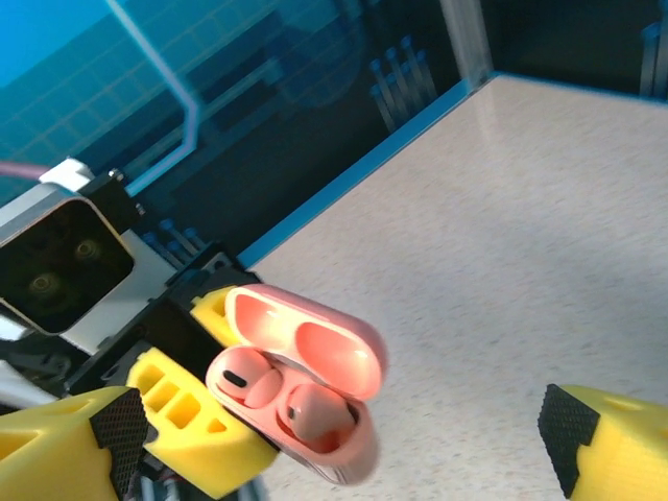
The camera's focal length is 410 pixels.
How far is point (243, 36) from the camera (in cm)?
61.7
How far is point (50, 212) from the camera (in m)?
0.14
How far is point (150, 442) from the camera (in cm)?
12.9
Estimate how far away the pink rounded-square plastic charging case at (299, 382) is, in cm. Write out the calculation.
Physical size ~ 4.2 cm
Opposite edges: (276, 443), (329, 308)
Size in the image = sqrt((329 - 276)**2 + (443 - 308)**2) = 145 px
Distance = focal length * physical size / size in the image = 410 * 4.2 / 145 = 11.9 cm
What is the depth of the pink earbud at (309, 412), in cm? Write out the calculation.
Physical size ~ 1.6 cm
Opposite edges: (288, 419), (345, 401)
Size in the image = sqrt((345 - 288)**2 + (419 - 401)**2) = 60 px
Distance = focal length * physical size / size in the image = 410 * 1.6 / 60 = 10.9 cm
